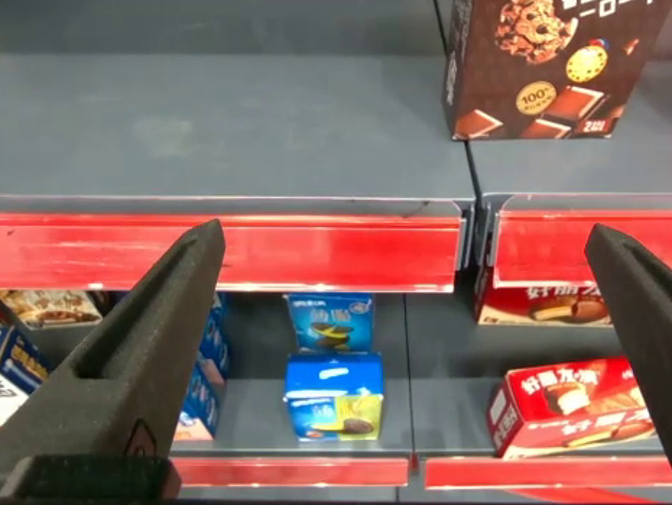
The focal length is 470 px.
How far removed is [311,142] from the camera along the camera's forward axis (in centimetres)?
25.8

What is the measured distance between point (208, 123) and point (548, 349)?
0.509 metres

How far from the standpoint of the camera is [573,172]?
0.750ft

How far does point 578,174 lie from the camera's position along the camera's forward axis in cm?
22.8

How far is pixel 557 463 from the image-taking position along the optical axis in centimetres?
51.4

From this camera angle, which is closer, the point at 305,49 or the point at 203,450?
the point at 305,49

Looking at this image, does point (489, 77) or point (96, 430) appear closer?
point (96, 430)

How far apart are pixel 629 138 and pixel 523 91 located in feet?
0.233

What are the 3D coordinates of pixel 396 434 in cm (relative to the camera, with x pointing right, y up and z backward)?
(7.1, -21.2, -54.5)

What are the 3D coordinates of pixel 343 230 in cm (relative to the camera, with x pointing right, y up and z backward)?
(0.4, 1.0, -22.7)

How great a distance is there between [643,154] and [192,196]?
0.232 m

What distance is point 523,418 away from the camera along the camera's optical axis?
1.471 ft

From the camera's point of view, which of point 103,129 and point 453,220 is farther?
point 103,129

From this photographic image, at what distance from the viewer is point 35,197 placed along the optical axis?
0.793 ft

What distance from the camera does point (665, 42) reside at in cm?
30.7

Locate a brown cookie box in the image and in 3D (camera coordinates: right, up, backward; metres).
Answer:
[549,57], at (0.100, 0.091, -0.212)

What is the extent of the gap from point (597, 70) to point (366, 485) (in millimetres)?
512

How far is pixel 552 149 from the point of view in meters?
0.241
